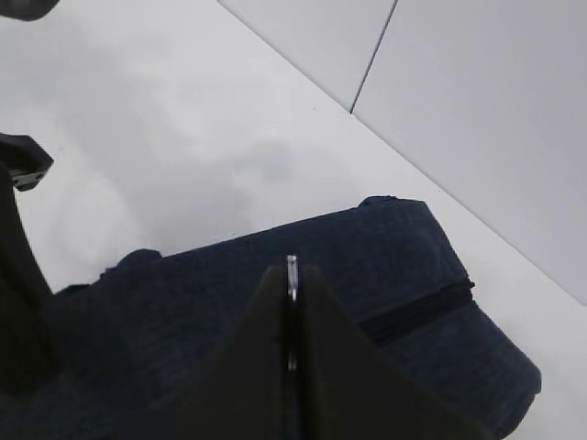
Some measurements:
Which of the spot at column 190, row 216 and the spot at column 414, row 165 is at the greater distance from the camera?

the spot at column 414, row 165

what depth is the spot at column 350, row 39 at
A rough figure will do. Write numbers in words.

fifty-four centimetres

What's the straight distance from the spot at column 350, row 39 over to the spot at column 190, row 216? A rough figure will do. Write numbers in words.

twenty-nine centimetres

Do you think the spot at column 178, row 34 or the spot at column 298, row 201 is closer to the camera?

the spot at column 298, row 201

